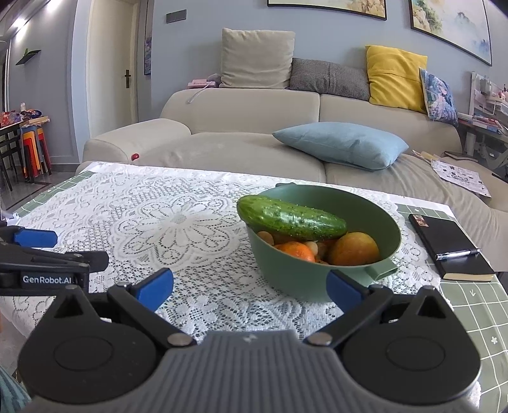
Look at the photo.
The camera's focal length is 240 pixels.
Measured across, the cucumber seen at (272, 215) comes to 3.6 centimeters.
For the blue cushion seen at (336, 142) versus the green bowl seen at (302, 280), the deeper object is the blue cushion.
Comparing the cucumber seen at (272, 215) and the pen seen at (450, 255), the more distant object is the pen.
